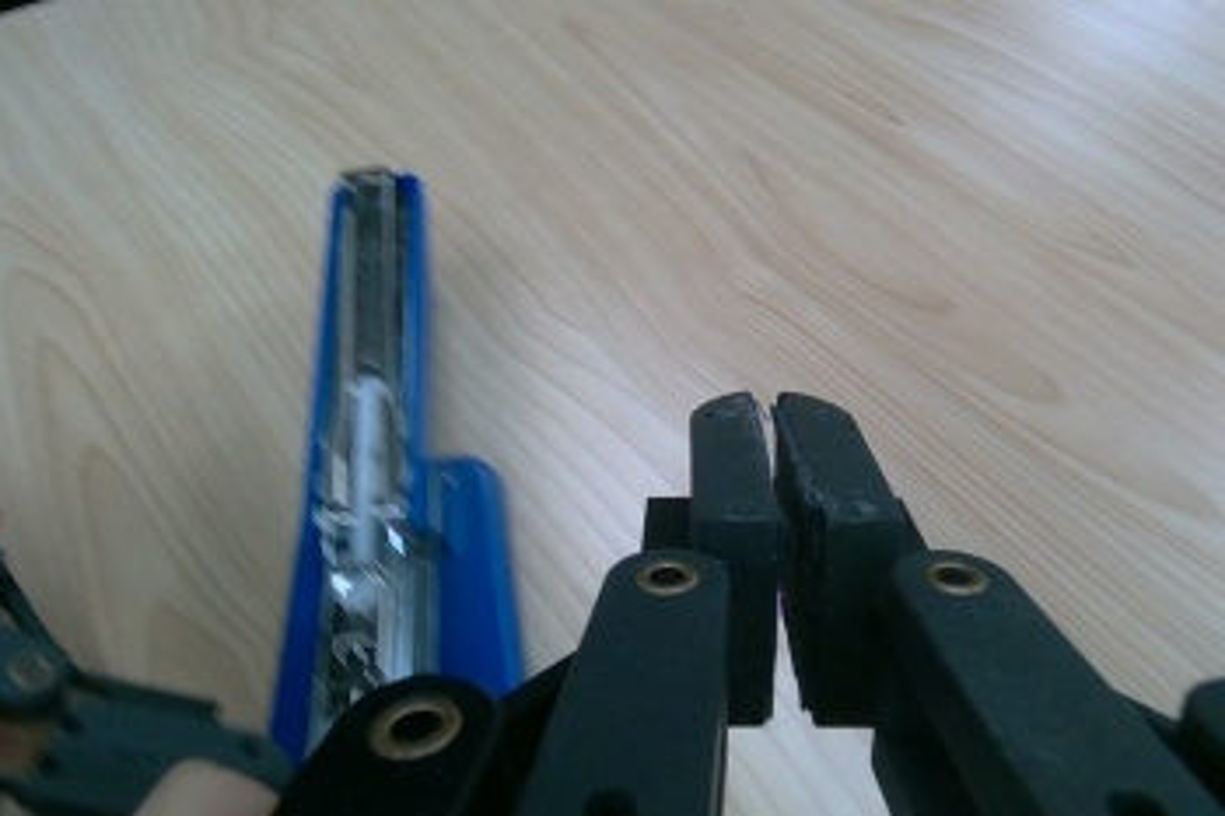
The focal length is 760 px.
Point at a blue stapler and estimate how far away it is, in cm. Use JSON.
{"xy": [400, 590], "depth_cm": 15.6}
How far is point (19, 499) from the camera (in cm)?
20.1
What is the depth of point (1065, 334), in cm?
23.0
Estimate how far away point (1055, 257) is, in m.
0.248
